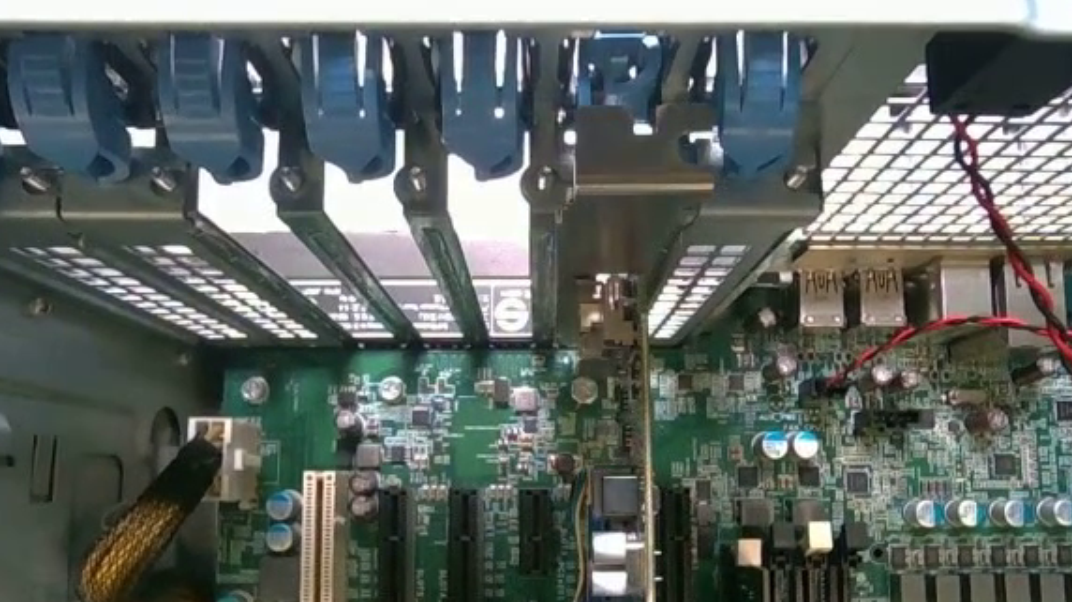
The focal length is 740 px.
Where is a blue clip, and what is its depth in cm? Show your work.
Location: (480, 94)
Edge pixels: (442, 105), (520, 104)
Size in pixels = sqrt((520 - 442)^2 + (105 - 104)^2) = 78 px
Actual size: about 1.1 cm
Depth = focal length * actual size / size in pixels = 740 * 1.1 / 78 = 10.4 cm
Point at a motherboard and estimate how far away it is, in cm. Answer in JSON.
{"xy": [997, 464], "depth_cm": 22.4}
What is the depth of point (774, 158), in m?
0.112
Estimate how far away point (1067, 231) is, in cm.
18.8
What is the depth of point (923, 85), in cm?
12.0
